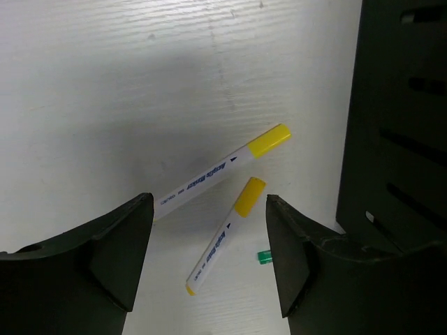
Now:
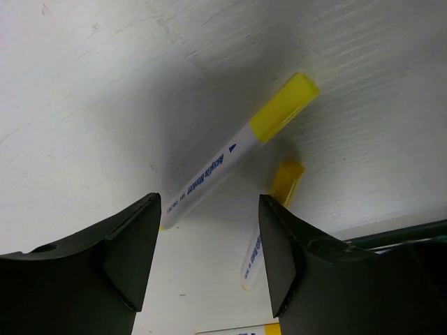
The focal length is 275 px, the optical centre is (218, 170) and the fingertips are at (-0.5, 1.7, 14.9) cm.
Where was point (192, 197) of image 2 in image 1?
[191, 192]
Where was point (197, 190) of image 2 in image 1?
[198, 186]
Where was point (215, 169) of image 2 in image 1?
[217, 172]
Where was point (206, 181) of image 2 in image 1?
[207, 179]
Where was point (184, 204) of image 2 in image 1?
[180, 198]
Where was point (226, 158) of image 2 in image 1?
[228, 165]
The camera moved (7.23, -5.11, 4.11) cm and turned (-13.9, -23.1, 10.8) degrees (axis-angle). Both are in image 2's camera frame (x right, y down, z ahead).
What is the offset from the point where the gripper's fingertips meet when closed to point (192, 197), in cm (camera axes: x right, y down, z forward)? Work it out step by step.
In image 1: (191, 192)
Lens distortion: small
Corrected for the turn = (191, 192) rotated by (13.9, 23.1, -10.8) degrees = (303, 118)
Shift in x = 303 - 192 = 111 px
Pixels from centre = 303 - 218 = 85 px
Depth = (focal length * move right - pixels from centre * move ahead) / shift = (275 * 7.23 - 85 * 4.11) / 111 = (1988.25 - 349.35) / 111 = 1638.9 / 111 = 14.8 cm
Right of the camera = (x - centre x) * depth / focal length = (192 - 218) * 14.8 / 275 = -1.4 cm
Down from the camera = (y - centre y) * depth / focal length = (197 - 170) * 14.8 / 275 = 1.5 cm
From the fingertips = (right, down, depth) - fingertips = (-1.4, 1.5, 14.8) - (-0.5, 1.7, 14.9) = (-0.9, -0.2, -0.1) cm
Between the fingers? yes
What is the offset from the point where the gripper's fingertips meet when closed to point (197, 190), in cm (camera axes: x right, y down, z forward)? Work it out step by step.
In image 1: (198, 186)
Lens distortion: small
Corrected for the turn = (198, 186) rotated by (13.9, 23.1, -10.8) degrees = (310, 110)
Shift in x = 310 - 197 = 113 px
Pixels from centre = 310 - 218 = 92 px
Depth = (focal length * move right - pixels from centre * move ahead) / shift = (275 * 7.23 - 92 * 4.11) / 113 = (1988.25 - 378.12) / 113 = 1610.13 / 113 = 14.2 cm
Right of the camera = (x - centre x) * depth / focal length = (197 - 218) * 14.2 / 275 = -1.1 cm
Down from the camera = (y - centre y) * depth / focal length = (190 - 170) * 14.2 / 275 = 1.0 cm
From the fingertips = (right, down, depth) - fingertips = (-1.1, 1.0, 14.2) - (-0.5, 1.7, 14.9) = (-0.6, -0.7, -0.7) cm
Between the fingers? yes
